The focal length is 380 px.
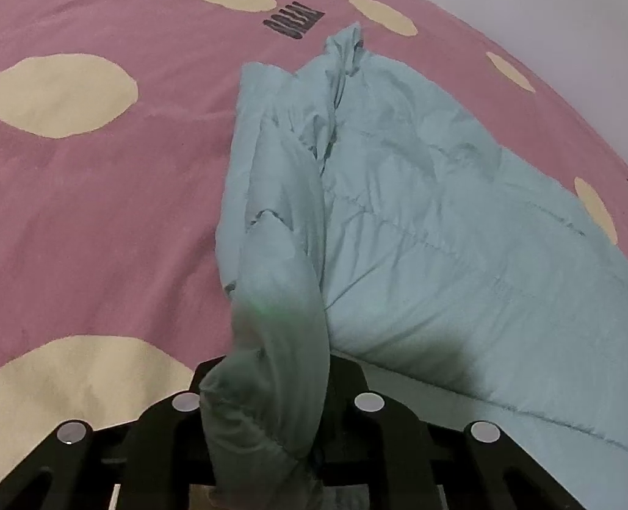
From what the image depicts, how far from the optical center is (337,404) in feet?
0.272

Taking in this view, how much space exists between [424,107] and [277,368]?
0.638 feet

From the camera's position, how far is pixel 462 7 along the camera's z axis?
2.047ft

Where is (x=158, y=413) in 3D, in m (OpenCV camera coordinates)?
(-0.033, 0.034, 0.071)

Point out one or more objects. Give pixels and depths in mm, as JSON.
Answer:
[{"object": "jacket", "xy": [433, 235], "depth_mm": 166}, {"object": "bed", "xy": [5, 223], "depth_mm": 128}]

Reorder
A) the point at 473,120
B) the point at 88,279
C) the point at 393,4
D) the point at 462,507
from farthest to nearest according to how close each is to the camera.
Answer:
the point at 393,4, the point at 473,120, the point at 88,279, the point at 462,507

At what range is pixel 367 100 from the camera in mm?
198

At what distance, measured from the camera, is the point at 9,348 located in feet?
0.348

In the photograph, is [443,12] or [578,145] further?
[443,12]

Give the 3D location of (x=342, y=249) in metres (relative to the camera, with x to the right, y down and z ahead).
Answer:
(0.011, -0.002, 0.145)

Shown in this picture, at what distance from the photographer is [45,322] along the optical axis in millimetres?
118

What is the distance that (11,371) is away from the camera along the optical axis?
0.103m

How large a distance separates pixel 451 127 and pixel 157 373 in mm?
211

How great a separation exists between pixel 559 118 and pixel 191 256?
26.52 inches

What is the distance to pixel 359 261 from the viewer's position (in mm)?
145

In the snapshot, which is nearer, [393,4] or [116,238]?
[116,238]

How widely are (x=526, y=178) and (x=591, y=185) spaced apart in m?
0.337

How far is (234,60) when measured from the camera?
0.843ft
